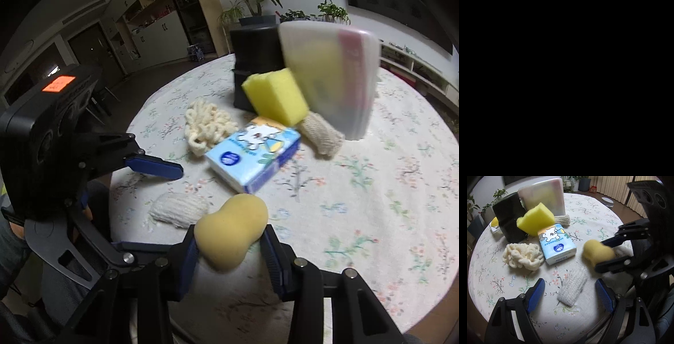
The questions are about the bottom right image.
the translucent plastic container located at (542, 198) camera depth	0.131 meters
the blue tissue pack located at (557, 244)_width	0.051 meters
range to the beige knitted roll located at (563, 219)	0.176 meters
